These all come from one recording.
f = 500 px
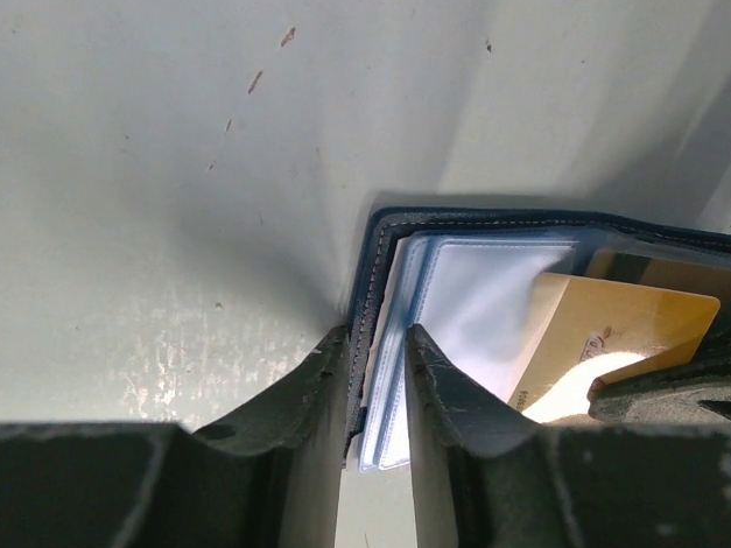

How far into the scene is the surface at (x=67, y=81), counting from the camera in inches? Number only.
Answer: 3.6
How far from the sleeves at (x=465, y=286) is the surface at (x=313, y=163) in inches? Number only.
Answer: 2.4
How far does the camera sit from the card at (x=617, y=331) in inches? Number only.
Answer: 6.6
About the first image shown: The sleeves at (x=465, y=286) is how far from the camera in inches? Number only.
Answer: 5.9
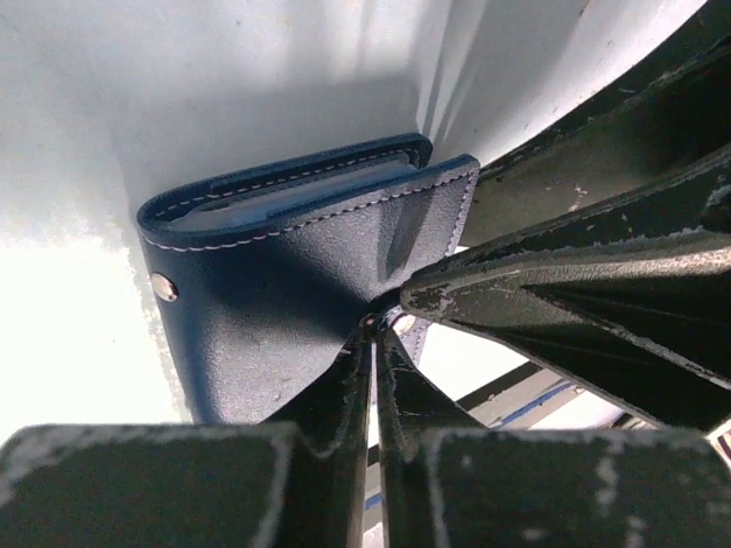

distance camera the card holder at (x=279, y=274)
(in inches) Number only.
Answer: 4.3
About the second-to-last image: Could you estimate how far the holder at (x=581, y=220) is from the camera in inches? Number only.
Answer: 6.1
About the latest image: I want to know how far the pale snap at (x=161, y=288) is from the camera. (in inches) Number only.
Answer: 4.0
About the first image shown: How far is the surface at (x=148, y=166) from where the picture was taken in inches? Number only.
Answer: 4.1
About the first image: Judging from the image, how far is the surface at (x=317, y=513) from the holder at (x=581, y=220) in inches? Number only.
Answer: 4.7
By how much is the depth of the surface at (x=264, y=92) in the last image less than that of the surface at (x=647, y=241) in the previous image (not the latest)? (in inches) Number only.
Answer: 2.5
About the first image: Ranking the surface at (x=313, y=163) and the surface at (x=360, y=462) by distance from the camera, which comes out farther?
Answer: surface at (x=360, y=462)
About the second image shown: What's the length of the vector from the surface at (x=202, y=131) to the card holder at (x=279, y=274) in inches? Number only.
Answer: 1.3
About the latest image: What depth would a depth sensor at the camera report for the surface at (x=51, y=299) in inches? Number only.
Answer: 4.0
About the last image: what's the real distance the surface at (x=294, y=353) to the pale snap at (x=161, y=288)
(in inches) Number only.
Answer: 1.7
